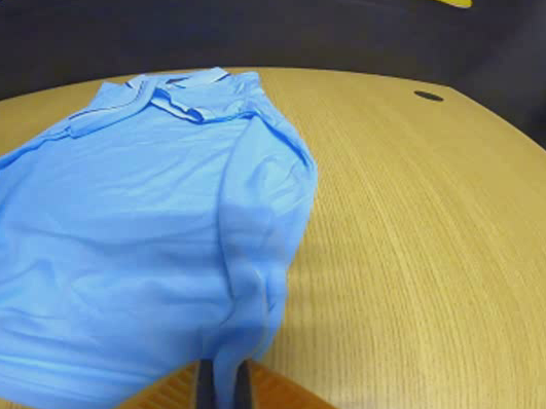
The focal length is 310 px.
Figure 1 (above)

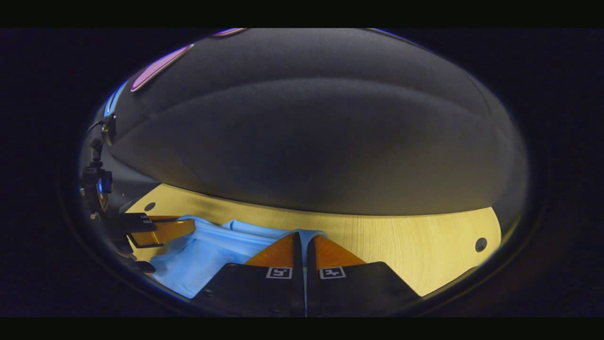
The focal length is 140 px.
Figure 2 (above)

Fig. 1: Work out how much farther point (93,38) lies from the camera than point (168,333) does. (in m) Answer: 0.31
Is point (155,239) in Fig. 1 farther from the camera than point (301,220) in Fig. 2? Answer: No.
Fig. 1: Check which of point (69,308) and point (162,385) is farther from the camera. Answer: point (69,308)
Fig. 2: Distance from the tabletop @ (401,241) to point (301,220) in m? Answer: 0.22
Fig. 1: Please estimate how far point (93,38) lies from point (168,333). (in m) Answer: 0.67
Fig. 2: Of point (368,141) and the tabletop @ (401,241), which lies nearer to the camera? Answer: point (368,141)
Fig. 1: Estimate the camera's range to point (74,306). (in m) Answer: 0.16
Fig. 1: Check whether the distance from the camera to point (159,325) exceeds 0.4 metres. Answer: No.
